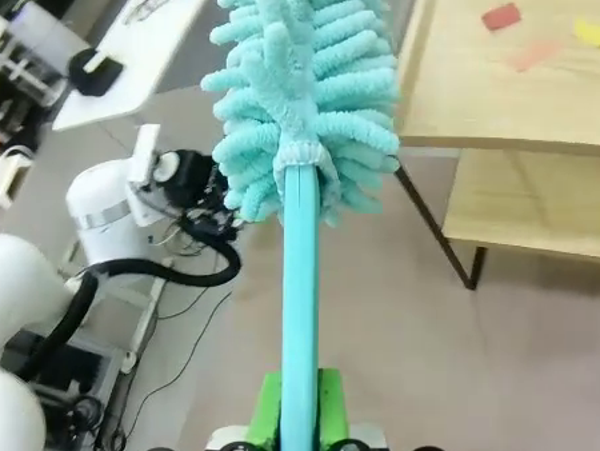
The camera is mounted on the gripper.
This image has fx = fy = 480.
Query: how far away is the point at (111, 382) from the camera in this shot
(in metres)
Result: Around 1.932 m.
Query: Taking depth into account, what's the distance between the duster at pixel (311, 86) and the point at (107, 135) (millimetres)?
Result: Around 3123 mm.
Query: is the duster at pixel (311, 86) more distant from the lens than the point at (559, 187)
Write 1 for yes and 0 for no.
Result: 0
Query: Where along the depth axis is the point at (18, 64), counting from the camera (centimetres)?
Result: Around 397.5 cm.
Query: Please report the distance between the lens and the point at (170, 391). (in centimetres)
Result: Around 185.0 cm.
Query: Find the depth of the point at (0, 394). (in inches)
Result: Around 13.1 in.
